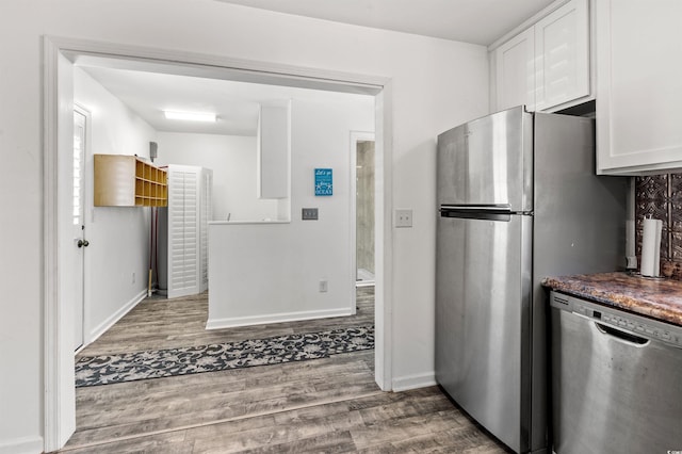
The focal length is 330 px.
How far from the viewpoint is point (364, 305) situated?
14.1 ft

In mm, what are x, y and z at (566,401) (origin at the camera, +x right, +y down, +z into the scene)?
(1051, 813, 1521)

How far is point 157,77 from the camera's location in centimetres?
317

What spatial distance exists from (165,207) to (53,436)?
11.9 ft

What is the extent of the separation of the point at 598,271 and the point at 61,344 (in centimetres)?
288

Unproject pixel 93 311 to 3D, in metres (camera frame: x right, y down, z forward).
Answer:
(-2.41, 0.83, 3.18)

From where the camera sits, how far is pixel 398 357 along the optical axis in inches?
89.0

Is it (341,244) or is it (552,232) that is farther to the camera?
(341,244)

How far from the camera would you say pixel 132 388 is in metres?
2.28

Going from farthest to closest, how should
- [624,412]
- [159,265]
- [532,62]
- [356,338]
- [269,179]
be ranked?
[159,265], [269,179], [356,338], [532,62], [624,412]

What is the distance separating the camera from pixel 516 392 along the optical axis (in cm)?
162

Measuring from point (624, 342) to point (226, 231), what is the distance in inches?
128

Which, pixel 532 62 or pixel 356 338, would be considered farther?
pixel 356 338

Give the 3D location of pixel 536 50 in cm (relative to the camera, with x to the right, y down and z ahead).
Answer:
(123, -111, 205)

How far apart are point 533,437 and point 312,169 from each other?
10.00 feet

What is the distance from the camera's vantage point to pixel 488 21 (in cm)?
212

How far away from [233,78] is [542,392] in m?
2.50

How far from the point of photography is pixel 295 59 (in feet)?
6.70

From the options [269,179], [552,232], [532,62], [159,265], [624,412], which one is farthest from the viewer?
[159,265]

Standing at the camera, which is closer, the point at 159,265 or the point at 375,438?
the point at 375,438

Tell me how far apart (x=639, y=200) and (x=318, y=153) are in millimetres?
2867

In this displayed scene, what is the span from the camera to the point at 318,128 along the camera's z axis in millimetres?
3816

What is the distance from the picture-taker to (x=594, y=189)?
1726 millimetres
